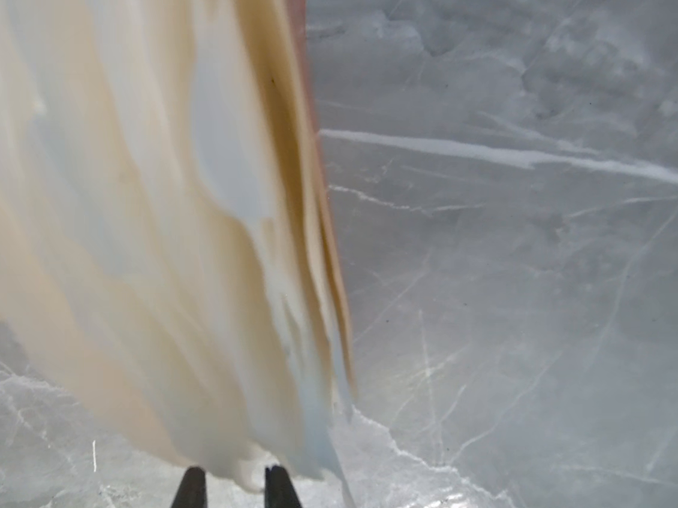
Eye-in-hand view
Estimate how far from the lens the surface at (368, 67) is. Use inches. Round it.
I'd say 6 in.
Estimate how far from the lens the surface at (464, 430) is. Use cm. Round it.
It's 16 cm away.
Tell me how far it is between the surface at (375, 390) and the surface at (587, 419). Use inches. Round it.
The distance is about 3 in.
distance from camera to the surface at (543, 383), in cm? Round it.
Roughly 16 cm.
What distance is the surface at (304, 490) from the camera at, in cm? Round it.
15 cm or so.
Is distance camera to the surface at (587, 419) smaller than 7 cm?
no
